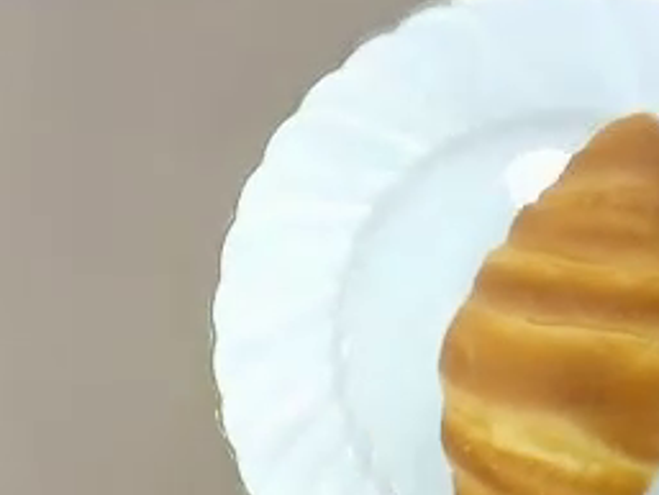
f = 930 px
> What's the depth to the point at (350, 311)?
I'd say 0.286 m.
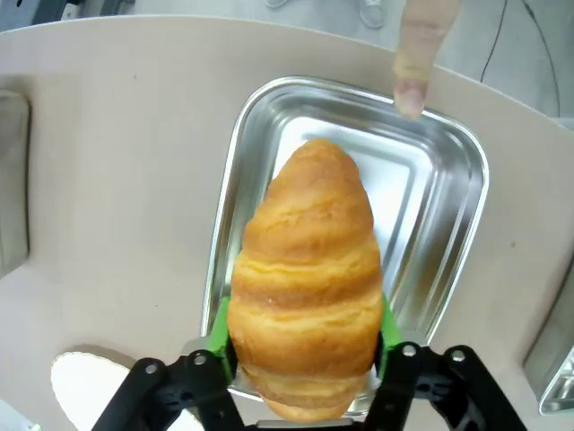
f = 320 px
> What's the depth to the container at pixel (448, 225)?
I'd say 0.168 m.
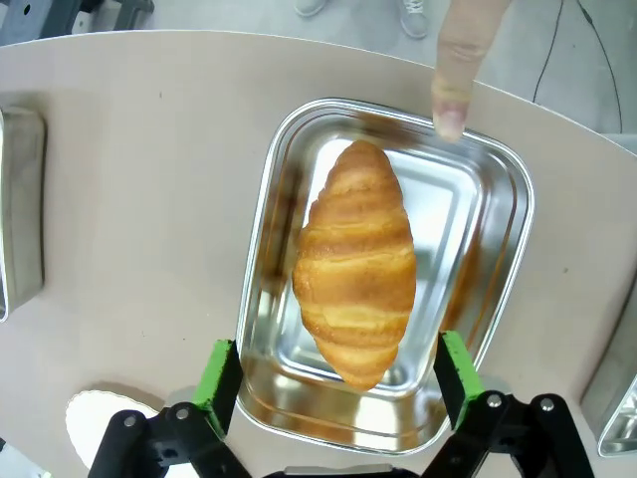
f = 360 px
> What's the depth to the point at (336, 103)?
I'd say 0.147 m.
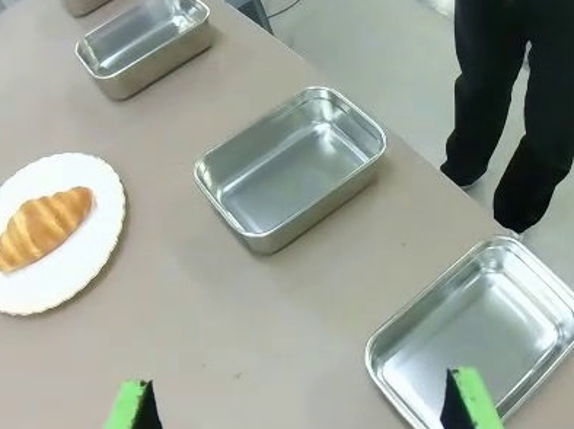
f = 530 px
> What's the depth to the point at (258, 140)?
I'd say 0.584 m.
